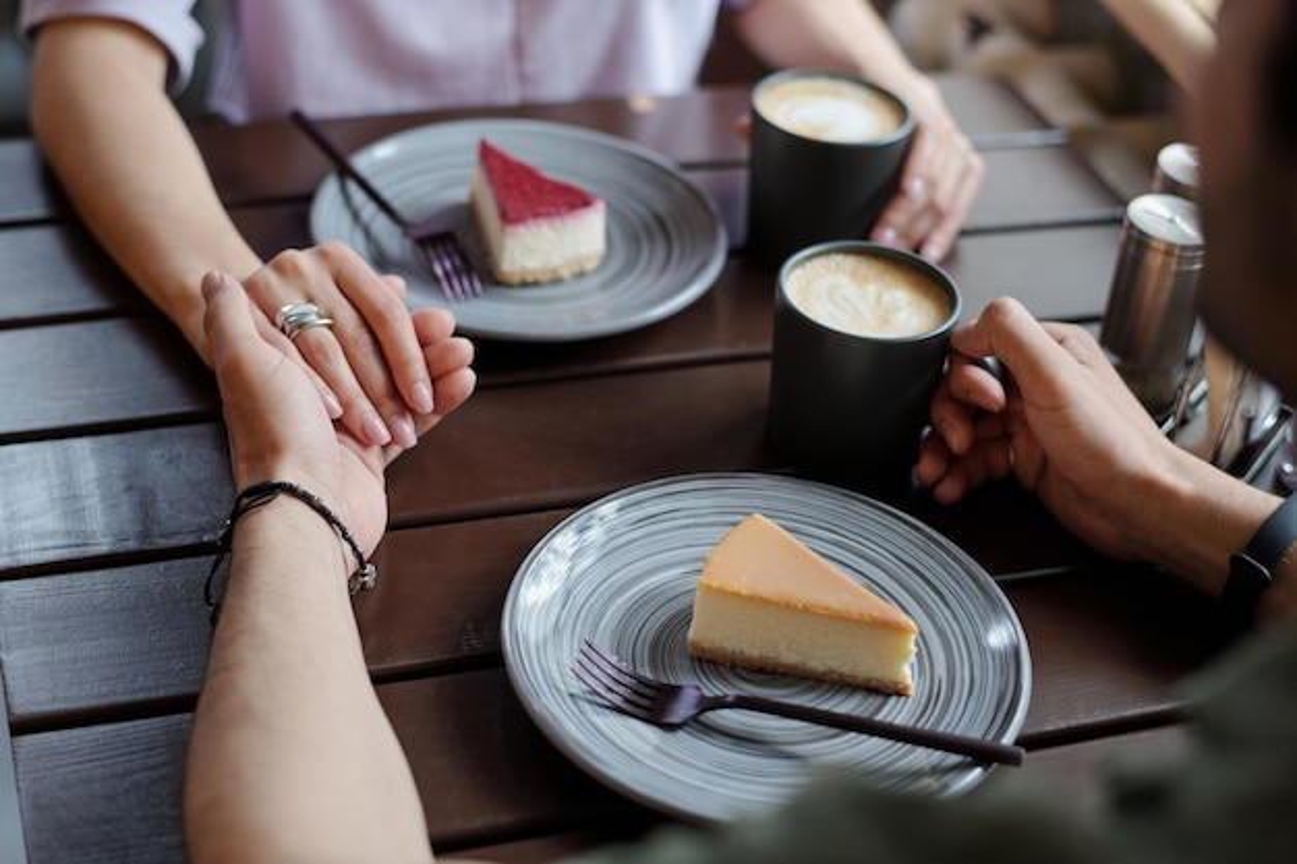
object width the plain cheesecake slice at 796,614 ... 1.9 inches
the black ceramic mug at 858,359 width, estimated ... 3.0 inches
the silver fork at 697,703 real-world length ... 7.0 inches
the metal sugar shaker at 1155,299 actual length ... 4.1 inches
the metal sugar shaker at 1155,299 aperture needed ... 1.6 inches
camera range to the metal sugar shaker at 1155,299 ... 44.5 inches
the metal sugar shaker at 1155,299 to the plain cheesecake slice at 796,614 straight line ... 11.5 inches
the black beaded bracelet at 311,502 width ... 2.6 inches
